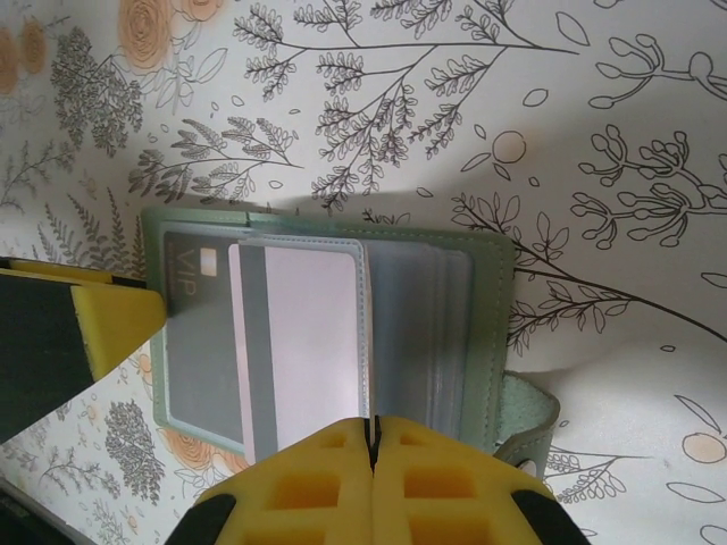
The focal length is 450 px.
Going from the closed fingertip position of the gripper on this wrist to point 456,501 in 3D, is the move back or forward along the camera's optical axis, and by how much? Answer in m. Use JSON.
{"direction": "back", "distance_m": 0.032}

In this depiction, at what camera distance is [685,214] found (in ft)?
0.336

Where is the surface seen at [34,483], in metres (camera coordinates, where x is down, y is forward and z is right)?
(0.168, 0.349, -0.264)

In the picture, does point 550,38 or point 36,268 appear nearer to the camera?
point 550,38

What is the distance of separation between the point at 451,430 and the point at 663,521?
0.191 ft

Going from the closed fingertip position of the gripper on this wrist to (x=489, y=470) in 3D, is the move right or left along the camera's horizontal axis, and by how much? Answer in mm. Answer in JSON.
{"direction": "right", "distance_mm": 18}

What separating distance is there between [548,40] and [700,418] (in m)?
0.101

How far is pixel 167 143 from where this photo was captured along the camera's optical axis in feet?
0.649

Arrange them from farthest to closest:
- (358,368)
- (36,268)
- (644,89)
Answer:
(36,268) > (358,368) > (644,89)

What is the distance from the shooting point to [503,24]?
0.117 m

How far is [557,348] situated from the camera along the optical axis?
4.81 inches

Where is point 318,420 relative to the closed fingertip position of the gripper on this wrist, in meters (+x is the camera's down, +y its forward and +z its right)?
(0.014, 0.055, -0.017)

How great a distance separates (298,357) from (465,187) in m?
0.076

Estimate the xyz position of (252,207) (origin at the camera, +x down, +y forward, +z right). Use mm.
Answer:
(-26, 176, -45)

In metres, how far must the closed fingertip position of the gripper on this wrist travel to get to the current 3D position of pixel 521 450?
0.037

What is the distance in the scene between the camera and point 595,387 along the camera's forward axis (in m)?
0.118

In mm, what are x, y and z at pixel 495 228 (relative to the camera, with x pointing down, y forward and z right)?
(-12, 127, 37)

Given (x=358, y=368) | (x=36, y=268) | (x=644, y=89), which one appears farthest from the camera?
(x=36, y=268)

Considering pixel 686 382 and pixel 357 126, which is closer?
pixel 686 382

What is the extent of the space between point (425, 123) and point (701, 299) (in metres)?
0.085

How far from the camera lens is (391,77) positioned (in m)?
0.136

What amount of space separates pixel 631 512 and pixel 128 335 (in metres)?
0.175

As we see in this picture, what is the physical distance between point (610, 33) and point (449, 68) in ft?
0.134

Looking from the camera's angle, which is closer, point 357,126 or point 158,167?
point 357,126

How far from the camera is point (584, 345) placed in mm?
118

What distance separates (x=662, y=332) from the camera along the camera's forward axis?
0.108m

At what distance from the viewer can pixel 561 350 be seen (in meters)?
0.122
